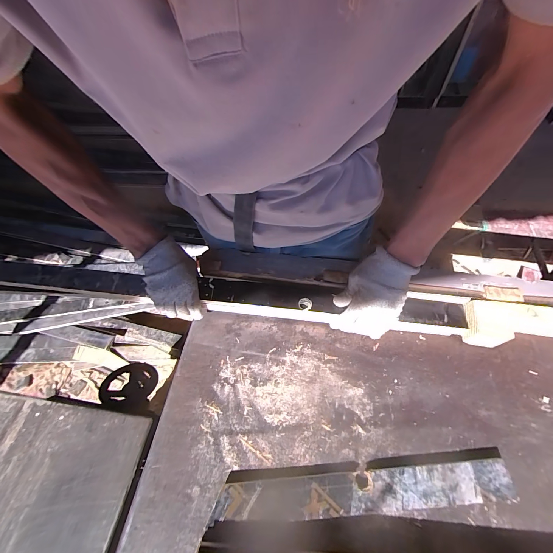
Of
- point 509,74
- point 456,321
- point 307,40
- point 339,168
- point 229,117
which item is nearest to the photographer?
point 307,40

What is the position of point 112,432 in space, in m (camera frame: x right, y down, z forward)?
(-0.260, 0.248, 0.444)

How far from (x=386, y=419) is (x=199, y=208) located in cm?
44.5

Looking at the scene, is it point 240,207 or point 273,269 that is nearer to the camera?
point 240,207

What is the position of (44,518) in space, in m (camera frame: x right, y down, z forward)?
(-0.322, 0.336, 0.388)

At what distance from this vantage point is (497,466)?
1.324 feet

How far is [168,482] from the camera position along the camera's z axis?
410 millimetres

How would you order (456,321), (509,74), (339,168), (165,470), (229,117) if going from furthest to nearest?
(456,321)
(165,470)
(339,168)
(509,74)
(229,117)

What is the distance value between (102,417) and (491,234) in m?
1.936

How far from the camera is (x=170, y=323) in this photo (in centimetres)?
127.2

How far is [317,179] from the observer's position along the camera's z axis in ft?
1.197

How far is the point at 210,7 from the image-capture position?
14.1cm

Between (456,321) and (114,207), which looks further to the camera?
(456,321)

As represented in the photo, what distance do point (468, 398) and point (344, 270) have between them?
299 mm

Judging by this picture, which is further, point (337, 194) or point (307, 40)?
point (337, 194)

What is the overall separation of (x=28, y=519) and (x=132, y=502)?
141 millimetres

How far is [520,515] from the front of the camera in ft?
1.249

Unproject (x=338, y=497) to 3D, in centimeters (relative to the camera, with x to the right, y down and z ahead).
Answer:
(8.6, 30.6, 38.7)

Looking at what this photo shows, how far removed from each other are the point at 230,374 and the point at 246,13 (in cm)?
46.5

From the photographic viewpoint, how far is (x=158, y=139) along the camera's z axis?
0.227 meters

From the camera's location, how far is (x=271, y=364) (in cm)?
49.8

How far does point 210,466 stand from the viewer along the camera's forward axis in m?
0.418

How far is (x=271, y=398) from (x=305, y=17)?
47.0 centimetres
